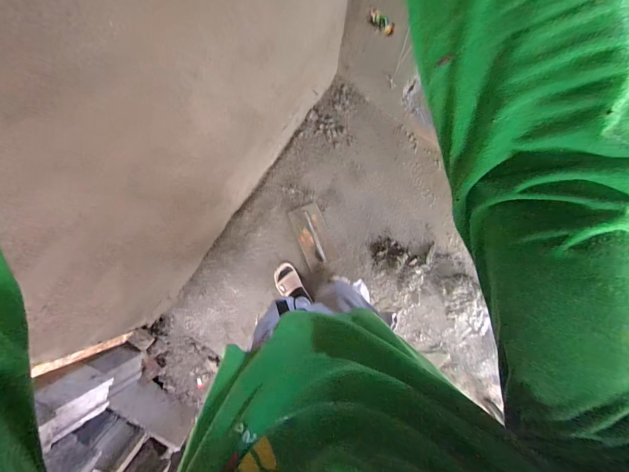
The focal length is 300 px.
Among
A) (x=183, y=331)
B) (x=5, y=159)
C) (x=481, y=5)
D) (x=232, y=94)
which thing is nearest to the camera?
(x=481, y=5)

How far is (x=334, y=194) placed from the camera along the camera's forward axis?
1.46 m

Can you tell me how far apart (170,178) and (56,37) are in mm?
421

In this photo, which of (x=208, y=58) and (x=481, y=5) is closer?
(x=481, y=5)

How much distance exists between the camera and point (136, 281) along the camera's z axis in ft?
3.12

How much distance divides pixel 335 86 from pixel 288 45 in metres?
0.58

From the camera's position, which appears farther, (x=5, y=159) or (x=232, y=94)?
(x=232, y=94)

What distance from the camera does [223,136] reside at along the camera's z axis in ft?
3.01

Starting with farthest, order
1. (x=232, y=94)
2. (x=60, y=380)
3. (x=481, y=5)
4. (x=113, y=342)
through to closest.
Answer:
(x=113, y=342)
(x=60, y=380)
(x=232, y=94)
(x=481, y=5)

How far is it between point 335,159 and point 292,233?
1.376 ft

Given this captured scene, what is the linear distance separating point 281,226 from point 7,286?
4.228ft

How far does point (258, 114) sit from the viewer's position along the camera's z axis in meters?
1.05

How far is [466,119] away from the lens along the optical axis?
6.66 inches

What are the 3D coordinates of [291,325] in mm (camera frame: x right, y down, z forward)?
(-40, 155, 525)

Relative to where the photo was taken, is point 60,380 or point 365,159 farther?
point 365,159

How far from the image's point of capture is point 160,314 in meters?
1.32

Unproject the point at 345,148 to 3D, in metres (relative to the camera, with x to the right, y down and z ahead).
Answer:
(0.154, -0.426, 1.481)

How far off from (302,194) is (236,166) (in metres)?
0.41

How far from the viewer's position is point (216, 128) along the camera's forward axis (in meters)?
0.85

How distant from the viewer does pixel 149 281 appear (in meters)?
1.03

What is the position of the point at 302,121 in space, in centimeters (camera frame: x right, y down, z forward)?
(-5.9, -54.4, 144.1)

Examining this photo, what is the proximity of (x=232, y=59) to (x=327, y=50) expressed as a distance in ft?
2.09

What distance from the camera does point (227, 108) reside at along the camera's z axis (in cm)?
83.9
